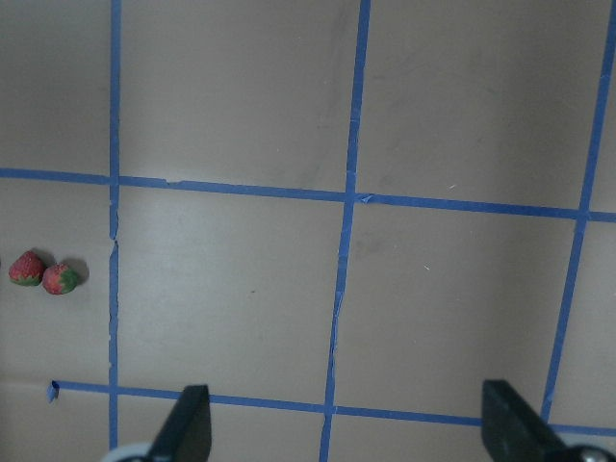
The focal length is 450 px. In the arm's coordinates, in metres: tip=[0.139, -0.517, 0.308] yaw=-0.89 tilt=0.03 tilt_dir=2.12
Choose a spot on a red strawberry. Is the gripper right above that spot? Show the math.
Red strawberry: pixel (26, 269)
Going straight down, the gripper lands at: (333, 257)
Gap right in the picture: about -0.314 m
Gap up in the picture: about -0.003 m
Picture right, in the arm's axes = (cos(yaw), sin(yaw)) = (cos(-0.89), sin(-0.89)) = (0.629, -0.777)
Picture up, in the arm's axes = (-sin(yaw), cos(yaw)) = (0.777, 0.629)
Move = gap right * picture right + gap up * picture up = -0.314 * (0.629, -0.777) + (-0.003) * (0.777, 0.629) = (-0.200, 0.242) m
Target = tip + move = (0.139, -0.517) + (-0.200, 0.242) = (-0.061, -0.275) m
Distance to move = sqrt((-0.200)^2 + 0.242^2) = 0.314 m
Lined up (within 0.02 m)? 0.314 >= 0.02, so no
